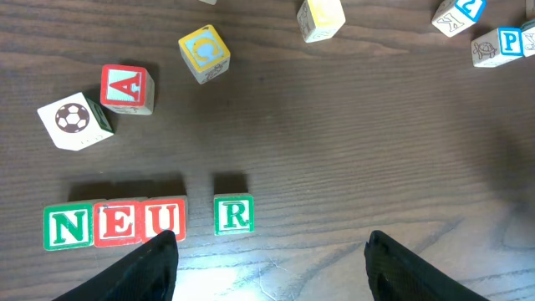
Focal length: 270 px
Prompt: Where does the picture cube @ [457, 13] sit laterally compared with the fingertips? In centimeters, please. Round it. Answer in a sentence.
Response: To be in line with the picture cube @ [457, 13], the fingertips should slide 19 centimeters to the right.

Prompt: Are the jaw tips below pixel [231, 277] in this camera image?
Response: No.

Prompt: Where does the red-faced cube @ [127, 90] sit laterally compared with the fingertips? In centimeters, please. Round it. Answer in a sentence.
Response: To be in line with the red-faced cube @ [127, 90], the fingertips should slide 10 centimeters to the left.

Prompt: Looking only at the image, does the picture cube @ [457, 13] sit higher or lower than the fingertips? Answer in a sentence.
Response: In the image, the picture cube @ [457, 13] appears higher than the fingertips.

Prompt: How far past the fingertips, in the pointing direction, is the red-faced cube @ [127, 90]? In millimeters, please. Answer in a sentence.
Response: The forward distance from the fingertips along the tool axis to the red-faced cube @ [127, 90] is 123 millimeters.

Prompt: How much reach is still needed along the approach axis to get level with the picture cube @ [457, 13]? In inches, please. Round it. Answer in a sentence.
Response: Projected onto the approach axis, the distance from the fingertips to the picture cube @ [457, 13] comes to 9 inches.

